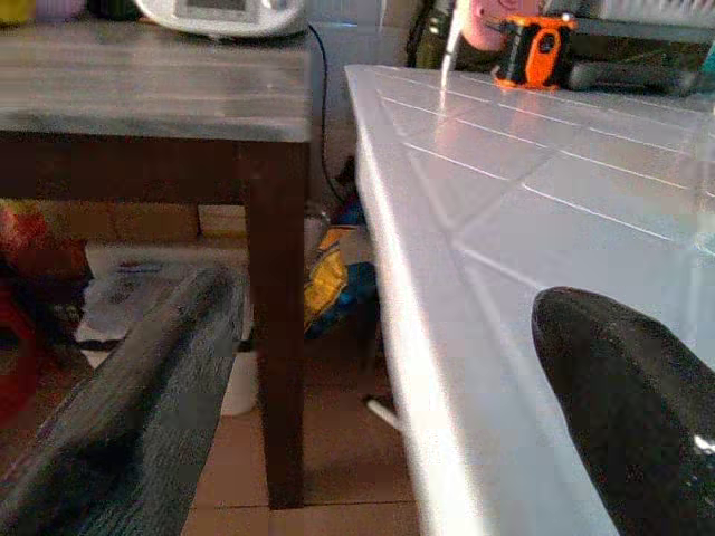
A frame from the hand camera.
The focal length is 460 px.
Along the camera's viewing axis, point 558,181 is 13 inches out.
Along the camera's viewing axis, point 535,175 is 13 inches out.
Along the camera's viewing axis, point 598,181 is 13 inches out.
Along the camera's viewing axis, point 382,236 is 10 inches out.
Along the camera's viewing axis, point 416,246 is 9 inches out.
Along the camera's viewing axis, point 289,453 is 28 inches out.
